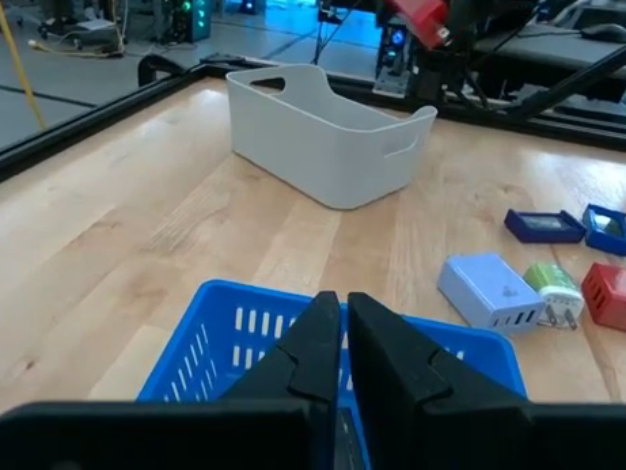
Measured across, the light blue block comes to 6.9 centimetres.
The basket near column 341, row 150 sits 37.6 centimetres from the camera.
